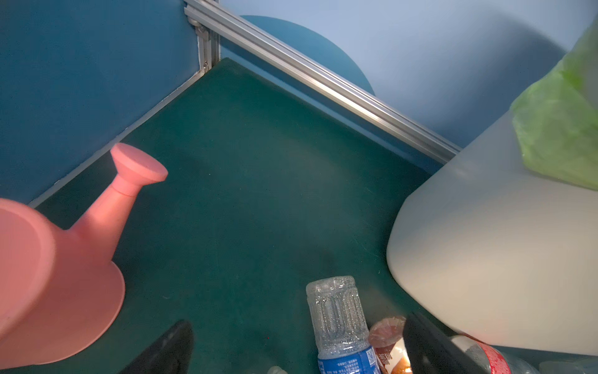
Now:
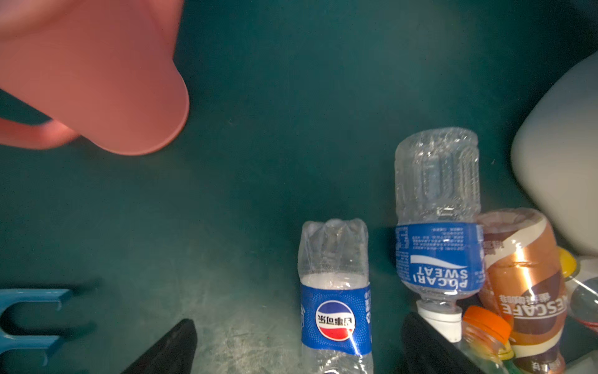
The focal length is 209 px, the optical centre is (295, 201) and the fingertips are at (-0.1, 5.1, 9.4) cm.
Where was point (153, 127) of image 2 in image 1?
[89, 328]
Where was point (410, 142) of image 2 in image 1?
[312, 287]
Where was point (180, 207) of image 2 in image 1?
out of view
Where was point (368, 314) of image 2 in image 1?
out of view
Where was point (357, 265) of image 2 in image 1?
out of view
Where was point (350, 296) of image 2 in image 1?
out of view
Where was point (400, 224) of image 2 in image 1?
[319, 356]
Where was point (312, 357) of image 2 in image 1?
out of view
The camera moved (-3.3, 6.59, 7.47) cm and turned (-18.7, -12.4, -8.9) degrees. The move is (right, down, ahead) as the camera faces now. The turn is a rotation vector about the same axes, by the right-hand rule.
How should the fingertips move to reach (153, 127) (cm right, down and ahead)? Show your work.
Match in image 1: (89, 328)
Lens distortion: small, but non-square pixels can throw off triangulation
Depth by eye ≈ 16.9 cm
Right of the camera ≈ -11.5 cm
Down from the camera ≈ -5.6 cm
From the fingertips = (right, down, depth) - fingertips = (-11.5, -5.6, 16.9) - (-0.1, 5.1, 9.4) = (-11.4, -10.7, 7.5) cm
Between the fingers? no
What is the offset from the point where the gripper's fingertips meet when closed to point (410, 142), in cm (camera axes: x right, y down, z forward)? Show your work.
Match in image 1: (312, 287)
Lens distortion: small, but non-square pixels can throw off triangulation
Depth by eye ≈ 18.0 cm
Right of the camera ≈ 10.0 cm
Down from the camera ≈ -4.8 cm
From the fingertips = (right, down, depth) - fingertips = (10.0, -4.8, 18.0) - (-0.1, 5.1, 9.4) = (10.1, -9.9, 8.6) cm
Between the fingers? no
